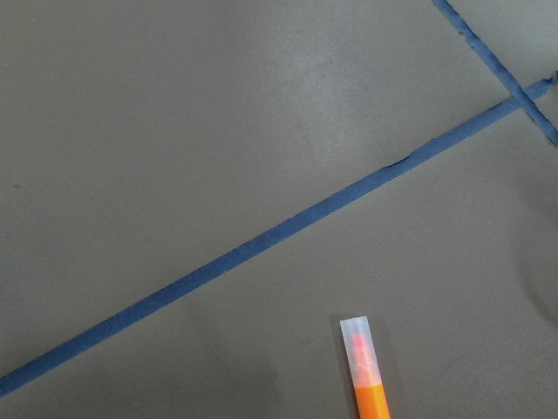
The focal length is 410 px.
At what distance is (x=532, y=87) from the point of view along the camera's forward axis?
0.928ft

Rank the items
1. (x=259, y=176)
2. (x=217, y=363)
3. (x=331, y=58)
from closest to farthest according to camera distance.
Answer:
(x=217, y=363)
(x=259, y=176)
(x=331, y=58)

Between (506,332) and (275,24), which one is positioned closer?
(506,332)

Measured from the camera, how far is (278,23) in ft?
0.981

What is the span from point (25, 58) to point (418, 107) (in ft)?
0.925

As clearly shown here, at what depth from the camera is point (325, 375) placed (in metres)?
0.232

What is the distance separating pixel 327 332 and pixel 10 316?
19.0cm

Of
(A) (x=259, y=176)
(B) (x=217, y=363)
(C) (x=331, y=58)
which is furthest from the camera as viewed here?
(C) (x=331, y=58)

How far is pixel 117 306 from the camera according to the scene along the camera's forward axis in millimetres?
243

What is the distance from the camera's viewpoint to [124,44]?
0.966ft

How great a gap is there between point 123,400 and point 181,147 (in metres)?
0.158

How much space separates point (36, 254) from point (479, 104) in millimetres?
308

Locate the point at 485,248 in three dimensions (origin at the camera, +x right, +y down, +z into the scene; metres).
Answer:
(0.128, 0.023, 0.252)

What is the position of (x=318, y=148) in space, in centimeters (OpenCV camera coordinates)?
(2.6, -4.2, 27.1)

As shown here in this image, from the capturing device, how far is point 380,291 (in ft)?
0.803

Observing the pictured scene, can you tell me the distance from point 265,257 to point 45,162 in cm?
16.0

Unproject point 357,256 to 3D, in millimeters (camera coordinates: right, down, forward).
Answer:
(48, 27, 251)

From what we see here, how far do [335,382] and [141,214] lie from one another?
0.156m

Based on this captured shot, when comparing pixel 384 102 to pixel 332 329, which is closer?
pixel 332 329

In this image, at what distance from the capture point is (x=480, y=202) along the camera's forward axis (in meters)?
0.260

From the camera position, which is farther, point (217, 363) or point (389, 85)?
point (389, 85)

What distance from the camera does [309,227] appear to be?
256mm

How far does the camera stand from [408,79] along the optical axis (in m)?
0.285
